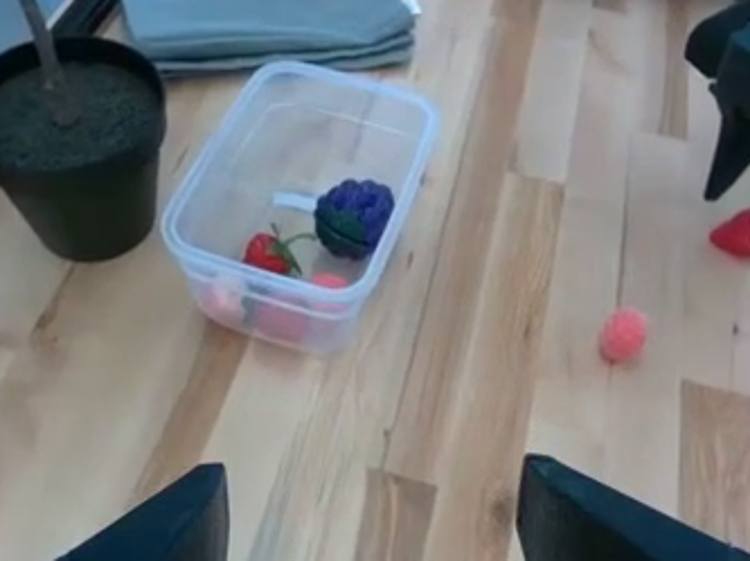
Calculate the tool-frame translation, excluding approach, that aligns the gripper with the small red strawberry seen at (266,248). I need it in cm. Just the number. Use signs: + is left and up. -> 3.3, -3.1
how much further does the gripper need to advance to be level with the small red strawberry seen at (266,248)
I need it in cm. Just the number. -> 35.0
